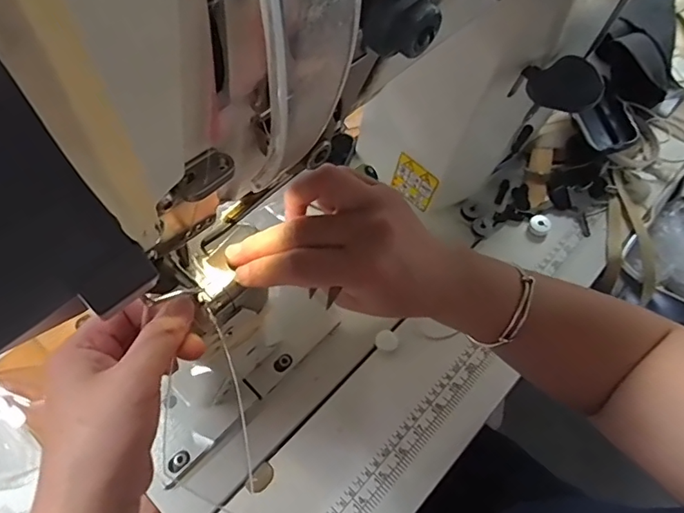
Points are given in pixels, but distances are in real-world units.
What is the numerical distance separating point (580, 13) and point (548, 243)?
0.33 metres

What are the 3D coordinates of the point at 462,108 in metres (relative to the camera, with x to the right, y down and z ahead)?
(0.098, -0.121, 0.412)

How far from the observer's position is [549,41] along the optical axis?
0.36m

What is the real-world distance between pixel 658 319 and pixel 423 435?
0.20 meters

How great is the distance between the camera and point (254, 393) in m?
0.43

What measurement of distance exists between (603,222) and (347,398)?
1.106 ft

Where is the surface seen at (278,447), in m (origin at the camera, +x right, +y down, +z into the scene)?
(-0.054, 0.161, 0.425)

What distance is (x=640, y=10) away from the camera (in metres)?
0.59

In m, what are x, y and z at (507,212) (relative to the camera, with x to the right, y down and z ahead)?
(0.181, -0.048, 0.553)

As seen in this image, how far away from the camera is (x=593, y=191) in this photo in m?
0.56

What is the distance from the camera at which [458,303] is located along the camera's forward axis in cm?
32.1

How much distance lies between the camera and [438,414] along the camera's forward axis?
0.44m

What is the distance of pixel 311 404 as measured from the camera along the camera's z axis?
0.44 meters

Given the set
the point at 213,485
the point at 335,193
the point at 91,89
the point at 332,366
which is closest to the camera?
the point at 91,89

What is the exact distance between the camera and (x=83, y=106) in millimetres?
110

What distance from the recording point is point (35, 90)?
100 millimetres

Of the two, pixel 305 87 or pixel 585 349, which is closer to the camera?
pixel 305 87

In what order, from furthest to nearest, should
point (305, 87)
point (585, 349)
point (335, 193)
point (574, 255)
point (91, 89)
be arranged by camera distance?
point (574, 255) > point (585, 349) > point (335, 193) > point (305, 87) > point (91, 89)

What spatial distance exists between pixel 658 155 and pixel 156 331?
23.39 inches

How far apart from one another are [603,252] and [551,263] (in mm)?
56

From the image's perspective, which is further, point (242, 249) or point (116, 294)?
point (242, 249)

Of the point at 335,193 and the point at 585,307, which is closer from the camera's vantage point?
the point at 335,193
